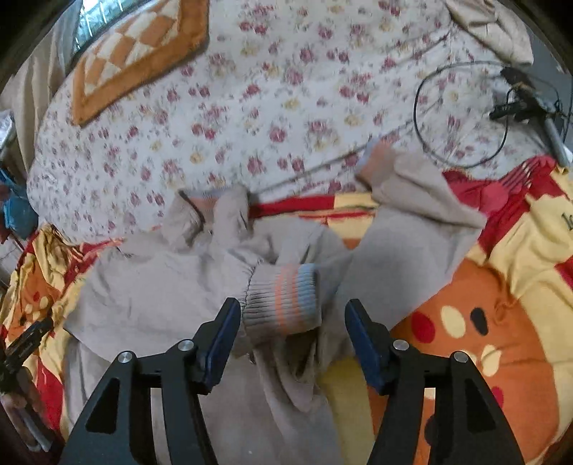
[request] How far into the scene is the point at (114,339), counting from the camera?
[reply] 19.1 cm
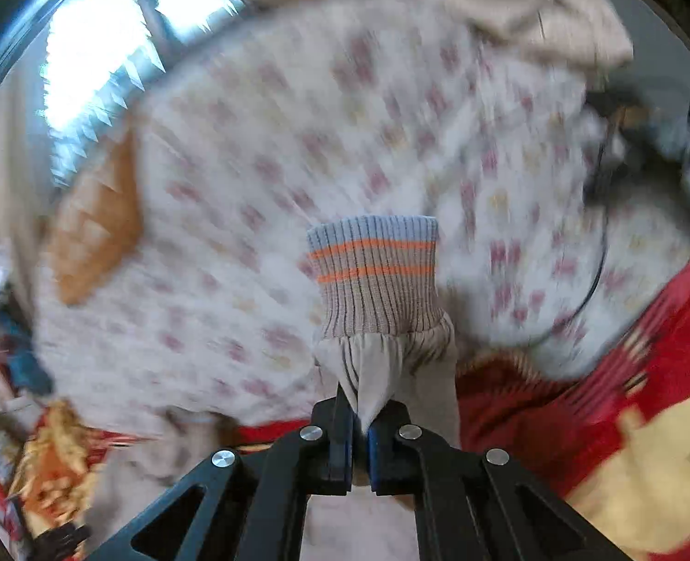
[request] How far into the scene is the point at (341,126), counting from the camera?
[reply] 28.7 cm
